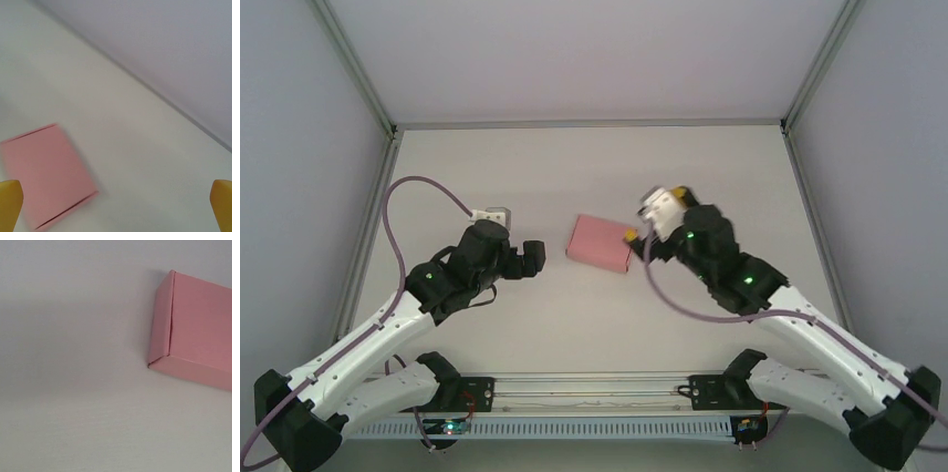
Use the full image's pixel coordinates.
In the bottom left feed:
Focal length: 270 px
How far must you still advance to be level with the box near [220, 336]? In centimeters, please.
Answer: 17.6 cm
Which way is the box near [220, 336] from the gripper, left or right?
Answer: Right
